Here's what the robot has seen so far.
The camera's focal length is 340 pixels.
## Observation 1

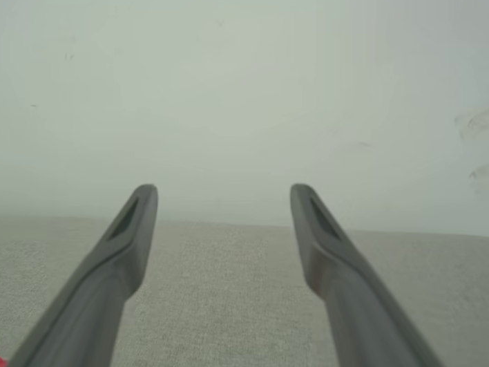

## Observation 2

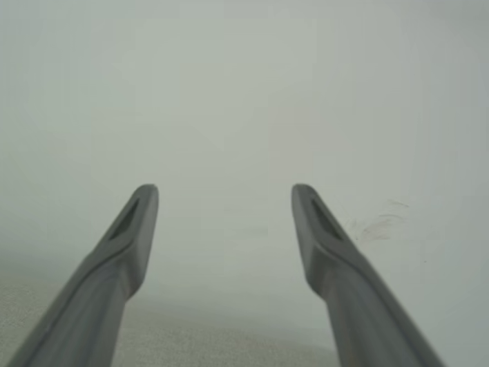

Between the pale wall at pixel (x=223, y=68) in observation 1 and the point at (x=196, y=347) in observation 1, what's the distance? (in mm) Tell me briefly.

Looks like 465 millimetres.

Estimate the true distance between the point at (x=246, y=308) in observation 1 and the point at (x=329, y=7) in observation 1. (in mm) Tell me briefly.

Just about 479 millimetres.

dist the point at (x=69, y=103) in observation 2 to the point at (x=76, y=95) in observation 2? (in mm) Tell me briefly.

Just about 18 millimetres.

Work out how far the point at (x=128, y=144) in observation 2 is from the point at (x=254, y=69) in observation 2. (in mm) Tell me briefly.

Around 238 millimetres, point to point.

